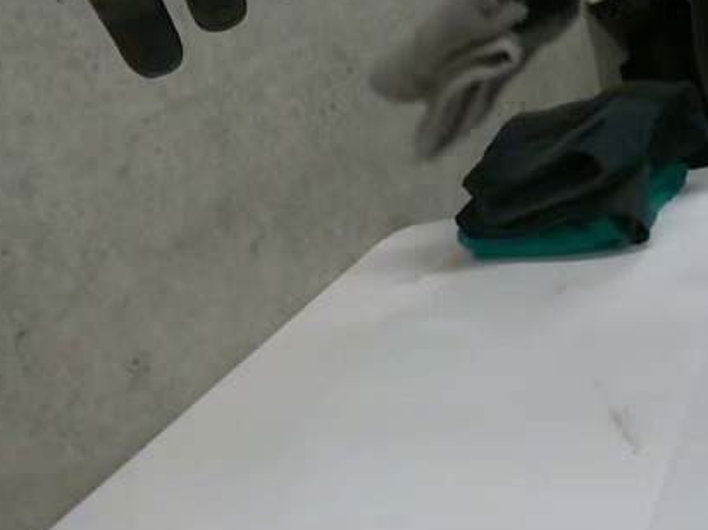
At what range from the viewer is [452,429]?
1.639ft

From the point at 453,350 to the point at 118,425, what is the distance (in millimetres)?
360

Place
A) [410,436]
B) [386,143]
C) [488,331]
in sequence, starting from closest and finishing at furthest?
1. [410,436]
2. [488,331]
3. [386,143]

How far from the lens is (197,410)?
0.762m

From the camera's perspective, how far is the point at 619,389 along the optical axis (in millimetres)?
450

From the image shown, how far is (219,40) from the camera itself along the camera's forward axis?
33.51 inches

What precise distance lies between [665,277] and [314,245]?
0.498 meters

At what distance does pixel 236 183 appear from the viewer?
33.54 inches

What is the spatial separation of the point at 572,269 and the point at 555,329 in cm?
10.2

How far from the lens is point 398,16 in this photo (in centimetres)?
110.2

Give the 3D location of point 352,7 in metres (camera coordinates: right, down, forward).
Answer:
(-0.002, -0.399, 1.027)

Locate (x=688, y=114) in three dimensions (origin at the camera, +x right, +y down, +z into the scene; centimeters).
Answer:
(34.2, -15.4, 65.3)

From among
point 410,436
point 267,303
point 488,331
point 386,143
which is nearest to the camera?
point 410,436

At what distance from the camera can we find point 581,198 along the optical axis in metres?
0.614

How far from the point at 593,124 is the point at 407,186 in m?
0.475

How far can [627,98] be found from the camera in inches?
25.72

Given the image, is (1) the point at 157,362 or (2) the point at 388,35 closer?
(1) the point at 157,362

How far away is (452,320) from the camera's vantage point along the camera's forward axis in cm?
65.6

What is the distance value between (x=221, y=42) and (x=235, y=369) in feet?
1.331

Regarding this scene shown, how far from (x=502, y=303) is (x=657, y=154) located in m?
0.220

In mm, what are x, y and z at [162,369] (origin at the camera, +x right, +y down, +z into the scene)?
(-205, 112, 764)

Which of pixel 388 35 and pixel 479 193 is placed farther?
pixel 388 35
